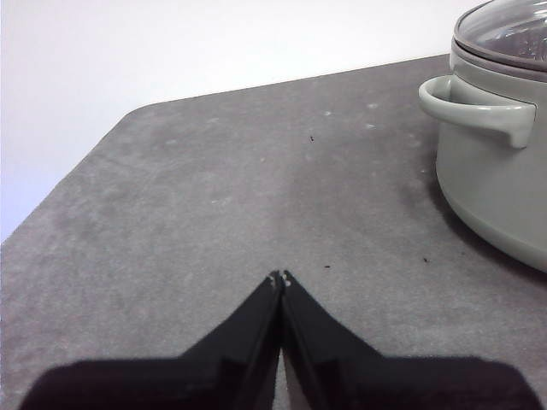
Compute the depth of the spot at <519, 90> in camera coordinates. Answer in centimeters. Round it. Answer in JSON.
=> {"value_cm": 21}
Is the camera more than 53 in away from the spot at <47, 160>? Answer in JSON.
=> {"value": false}
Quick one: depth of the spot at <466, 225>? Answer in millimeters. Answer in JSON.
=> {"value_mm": 318}
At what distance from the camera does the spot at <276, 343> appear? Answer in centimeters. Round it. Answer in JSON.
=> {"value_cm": 12}
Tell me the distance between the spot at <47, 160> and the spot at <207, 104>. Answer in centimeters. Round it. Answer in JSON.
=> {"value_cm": 39}
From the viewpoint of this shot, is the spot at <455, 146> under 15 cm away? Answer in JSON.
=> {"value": false}
